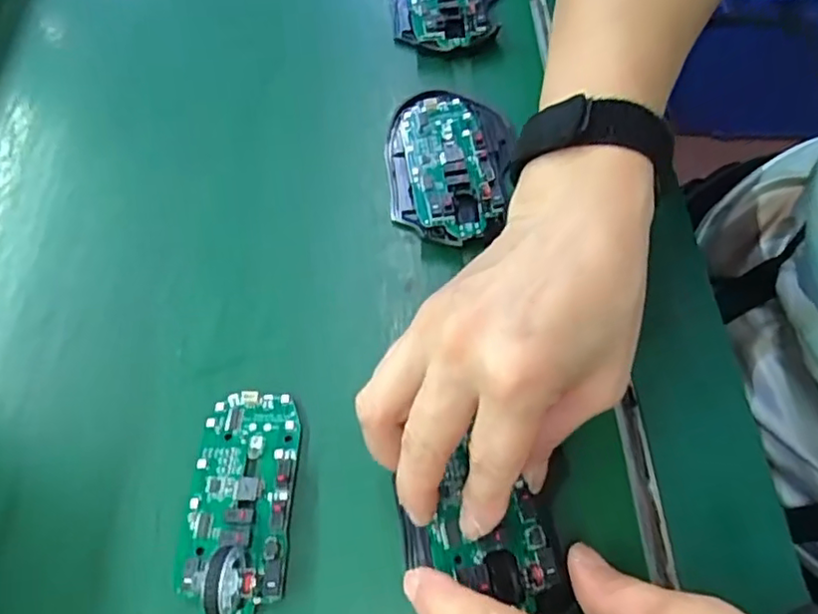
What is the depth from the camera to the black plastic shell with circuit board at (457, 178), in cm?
35.0
